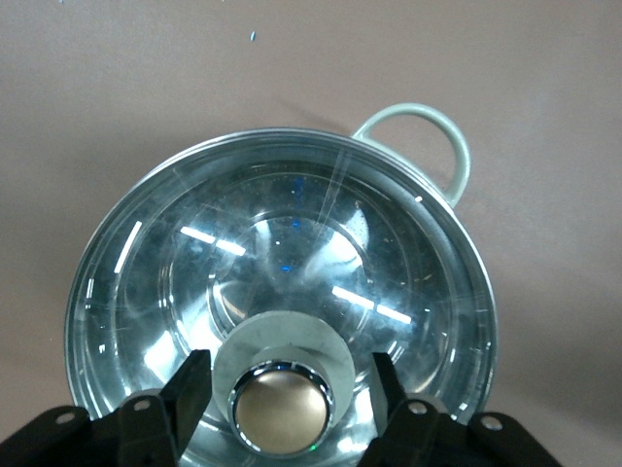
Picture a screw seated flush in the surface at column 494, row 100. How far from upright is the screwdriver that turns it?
Roughly 0°.
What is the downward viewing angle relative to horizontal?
Roughly 81°.
